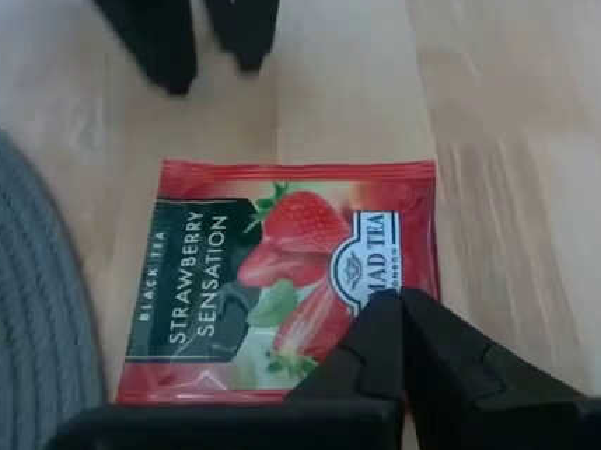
If the robot visits the dark green label seen at (195, 302) first and then the white brand label seen at (371, 278), which way does it travel between them, right or left?
Right.
To push the white brand label seen at (371, 278) away from the dark green label seen at (195, 302), should I put my hand on the left or right side of the white brand label seen at (371, 278), as seen from the camera?
Left.
